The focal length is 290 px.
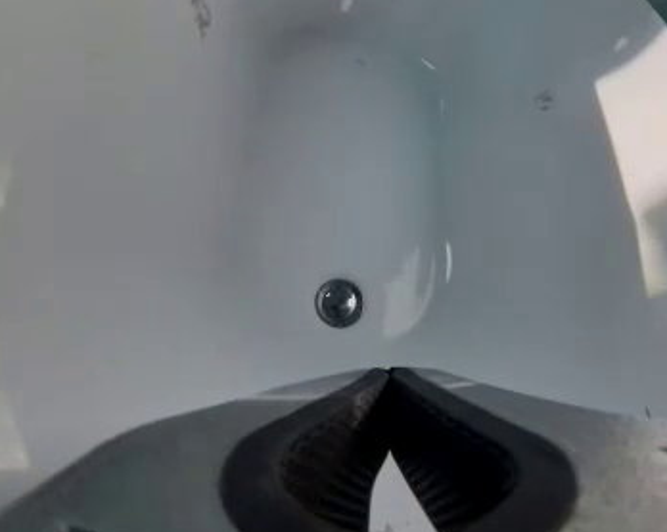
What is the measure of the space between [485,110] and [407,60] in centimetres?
25.7

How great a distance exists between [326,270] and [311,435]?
0.347 meters

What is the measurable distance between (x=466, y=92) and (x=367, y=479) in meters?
0.621

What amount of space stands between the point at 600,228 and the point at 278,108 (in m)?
0.542

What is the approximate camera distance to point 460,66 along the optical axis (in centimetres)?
48.0

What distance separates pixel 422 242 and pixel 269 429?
418 millimetres

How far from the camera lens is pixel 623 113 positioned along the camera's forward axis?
0.236 meters

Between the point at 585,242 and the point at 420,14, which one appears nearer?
the point at 585,242

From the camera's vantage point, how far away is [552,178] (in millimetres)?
332

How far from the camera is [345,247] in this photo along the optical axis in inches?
16.89

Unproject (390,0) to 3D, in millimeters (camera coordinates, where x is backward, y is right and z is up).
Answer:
(-470, 99, 577)

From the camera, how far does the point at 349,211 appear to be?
445mm

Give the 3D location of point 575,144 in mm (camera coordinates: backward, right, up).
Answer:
(-298, 340, 170)

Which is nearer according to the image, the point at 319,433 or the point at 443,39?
the point at 319,433

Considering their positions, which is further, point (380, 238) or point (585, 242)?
point (380, 238)

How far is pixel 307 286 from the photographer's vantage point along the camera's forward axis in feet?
1.327

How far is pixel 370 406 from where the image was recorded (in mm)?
96

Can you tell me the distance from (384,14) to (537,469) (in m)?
0.758

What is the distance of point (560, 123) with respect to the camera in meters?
0.315

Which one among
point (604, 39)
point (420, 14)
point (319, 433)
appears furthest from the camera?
point (420, 14)

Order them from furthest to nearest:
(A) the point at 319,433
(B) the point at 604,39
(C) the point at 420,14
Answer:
(C) the point at 420,14, (B) the point at 604,39, (A) the point at 319,433

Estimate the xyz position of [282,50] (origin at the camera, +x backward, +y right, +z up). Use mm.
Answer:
(-512, -123, 442)

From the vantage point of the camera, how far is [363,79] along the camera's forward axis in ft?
1.741
